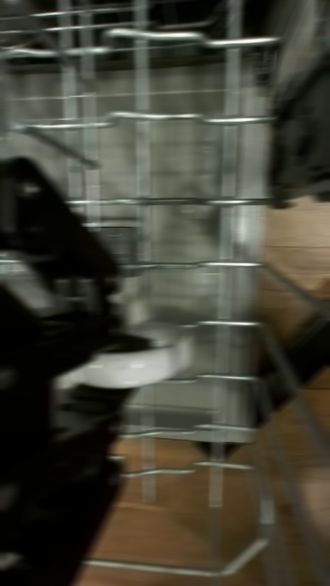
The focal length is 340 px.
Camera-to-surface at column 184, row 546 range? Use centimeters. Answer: around 94.7 centimeters
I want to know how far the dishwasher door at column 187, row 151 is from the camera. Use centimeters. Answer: around 62.4 centimeters
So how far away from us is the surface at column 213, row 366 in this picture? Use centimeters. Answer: around 66.1 centimeters
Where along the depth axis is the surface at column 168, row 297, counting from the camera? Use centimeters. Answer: around 66.3 centimeters
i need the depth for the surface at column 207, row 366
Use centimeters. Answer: around 66.3 centimeters
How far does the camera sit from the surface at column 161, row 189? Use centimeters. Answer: around 64.0 centimeters
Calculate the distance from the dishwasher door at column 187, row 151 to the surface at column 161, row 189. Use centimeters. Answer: around 8.2 centimeters
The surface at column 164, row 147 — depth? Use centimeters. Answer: around 62.4 centimeters
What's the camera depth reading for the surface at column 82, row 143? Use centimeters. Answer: around 63.1 centimeters
